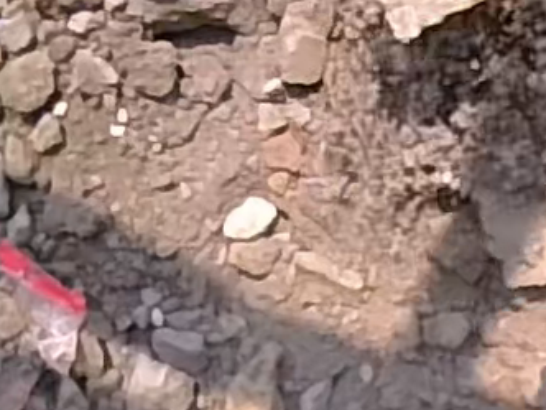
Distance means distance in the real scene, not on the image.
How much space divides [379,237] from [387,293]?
0.05 m

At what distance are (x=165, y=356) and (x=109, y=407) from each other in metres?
0.06

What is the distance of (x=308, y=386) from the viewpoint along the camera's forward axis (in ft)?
2.54

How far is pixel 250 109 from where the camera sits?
750 millimetres

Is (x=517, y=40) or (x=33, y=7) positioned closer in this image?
(x=517, y=40)

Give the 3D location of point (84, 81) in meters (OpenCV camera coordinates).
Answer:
(-0.137, -0.090, 0.724)

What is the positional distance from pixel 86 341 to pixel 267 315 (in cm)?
14.1

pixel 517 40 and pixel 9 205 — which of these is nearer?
pixel 517 40

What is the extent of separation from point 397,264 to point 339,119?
11.1cm

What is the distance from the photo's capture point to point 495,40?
0.56 m

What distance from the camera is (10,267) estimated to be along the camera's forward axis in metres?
0.74

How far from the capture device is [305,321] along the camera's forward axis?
77.7cm

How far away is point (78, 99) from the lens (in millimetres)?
733

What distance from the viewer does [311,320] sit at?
0.77 metres

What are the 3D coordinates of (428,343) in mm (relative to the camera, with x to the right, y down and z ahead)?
(109, 96, 711)

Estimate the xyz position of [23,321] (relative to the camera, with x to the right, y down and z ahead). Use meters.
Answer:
(-0.183, 0.085, 0.741)

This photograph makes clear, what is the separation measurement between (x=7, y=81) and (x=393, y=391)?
358mm

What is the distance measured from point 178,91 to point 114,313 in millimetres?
177

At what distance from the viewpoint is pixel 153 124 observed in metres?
0.74

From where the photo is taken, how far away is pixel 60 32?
0.71 metres
